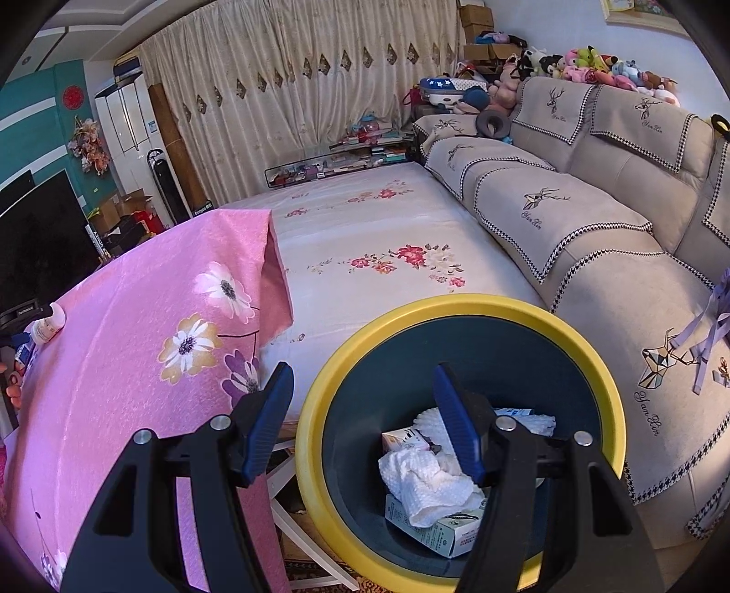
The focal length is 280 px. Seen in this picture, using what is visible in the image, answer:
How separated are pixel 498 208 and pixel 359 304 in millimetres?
634

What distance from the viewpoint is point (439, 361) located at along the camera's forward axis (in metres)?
0.255

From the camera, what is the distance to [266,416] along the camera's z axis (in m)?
0.084

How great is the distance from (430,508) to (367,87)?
8.977 feet

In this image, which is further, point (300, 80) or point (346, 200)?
point (300, 80)

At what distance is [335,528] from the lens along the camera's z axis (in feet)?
0.383

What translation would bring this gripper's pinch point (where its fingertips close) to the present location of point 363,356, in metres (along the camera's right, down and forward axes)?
(0.000, 0.009, 0.091)

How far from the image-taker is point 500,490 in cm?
4.9

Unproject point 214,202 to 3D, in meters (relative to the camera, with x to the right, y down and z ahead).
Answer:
(-1.522, -0.996, 2.486)

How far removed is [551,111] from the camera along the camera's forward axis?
3.404 ft

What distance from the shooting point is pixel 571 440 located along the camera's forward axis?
60 millimetres

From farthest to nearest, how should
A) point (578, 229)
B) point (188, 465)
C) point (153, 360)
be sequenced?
point (578, 229), point (153, 360), point (188, 465)

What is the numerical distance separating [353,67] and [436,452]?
8.868 feet

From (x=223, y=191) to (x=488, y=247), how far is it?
2.520 metres

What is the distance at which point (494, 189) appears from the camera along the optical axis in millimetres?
955

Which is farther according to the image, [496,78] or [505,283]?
[496,78]

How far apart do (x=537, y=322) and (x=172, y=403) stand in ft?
0.921

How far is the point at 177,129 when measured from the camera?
75.14 inches

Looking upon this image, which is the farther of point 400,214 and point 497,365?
point 400,214

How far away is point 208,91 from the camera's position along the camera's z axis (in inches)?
69.09

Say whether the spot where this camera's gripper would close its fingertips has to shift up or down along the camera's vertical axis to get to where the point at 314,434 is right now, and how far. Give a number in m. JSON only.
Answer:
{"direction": "down", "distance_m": 0.052}

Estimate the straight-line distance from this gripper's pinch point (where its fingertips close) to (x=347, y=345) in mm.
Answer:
88

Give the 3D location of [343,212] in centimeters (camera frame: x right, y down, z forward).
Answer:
(-10.8, -48.9, 153.2)

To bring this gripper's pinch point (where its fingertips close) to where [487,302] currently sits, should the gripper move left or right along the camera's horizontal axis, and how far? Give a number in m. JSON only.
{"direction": "right", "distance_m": 0.105}

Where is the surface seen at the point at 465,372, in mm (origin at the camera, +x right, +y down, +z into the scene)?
(101, 73, 258)

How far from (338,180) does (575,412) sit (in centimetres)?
212.1

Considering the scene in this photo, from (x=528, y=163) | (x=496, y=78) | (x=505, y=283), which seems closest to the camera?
(x=505, y=283)
